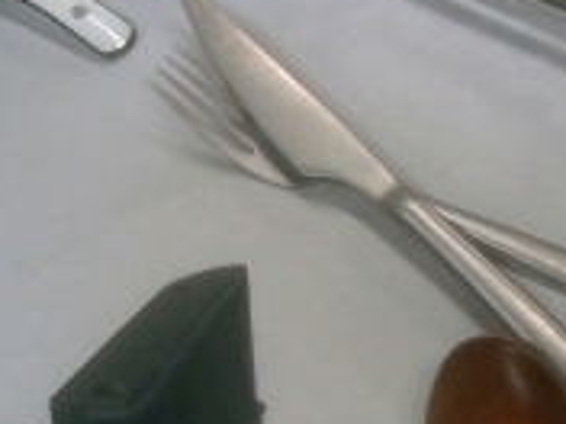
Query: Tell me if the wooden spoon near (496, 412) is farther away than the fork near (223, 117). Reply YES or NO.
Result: NO
